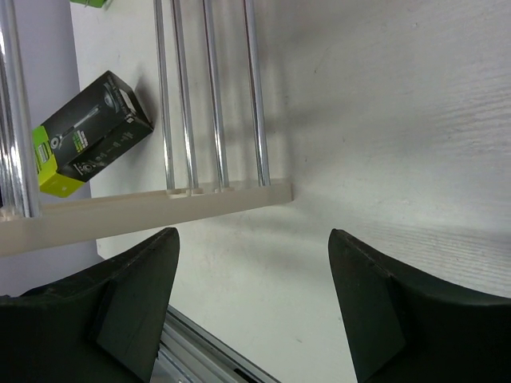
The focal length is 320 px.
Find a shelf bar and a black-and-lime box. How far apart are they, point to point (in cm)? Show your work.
Shelf bar: at (256, 91), depth ≈ 25.8 cm
Black-and-lime box: at (104, 121), depth ≈ 43.4 cm
Difference across the image ≈ 21.1 cm
Depth difference = 43.4 - 25.8 = 17.6 cm
Straight-line distance = √(difference across the image² + depth difference²) = √(21.1² + 17.6²) = 27.5 cm
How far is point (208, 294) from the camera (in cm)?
39.6
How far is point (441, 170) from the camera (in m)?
0.180
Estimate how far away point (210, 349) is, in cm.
42.1
